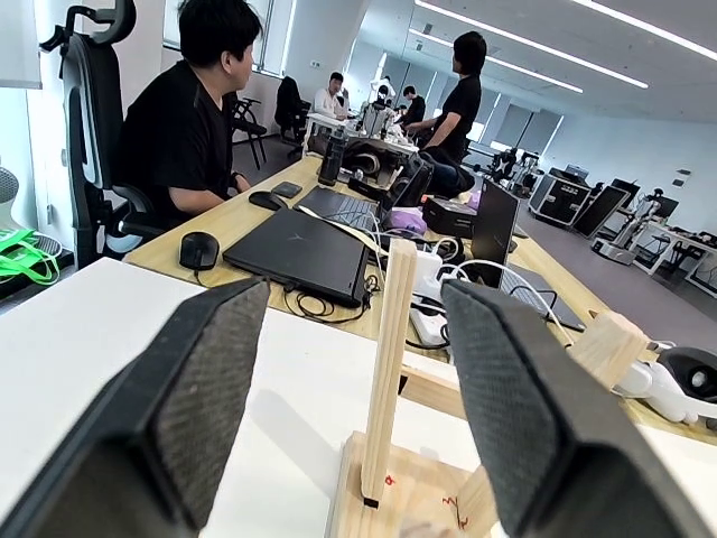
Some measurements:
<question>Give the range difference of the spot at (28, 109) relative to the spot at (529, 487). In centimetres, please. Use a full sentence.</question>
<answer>The spot at (28, 109) is more remote from the camera than the spot at (529, 487) by 114.8 cm.</answer>
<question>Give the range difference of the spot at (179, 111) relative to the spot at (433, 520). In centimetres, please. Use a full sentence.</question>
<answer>The spot at (179, 111) is more remote from the camera than the spot at (433, 520) by 62.7 cm.</answer>
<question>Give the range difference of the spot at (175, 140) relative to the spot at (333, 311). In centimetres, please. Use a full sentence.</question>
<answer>The spot at (175, 140) is more remote from the camera than the spot at (333, 311) by 34.0 cm.</answer>
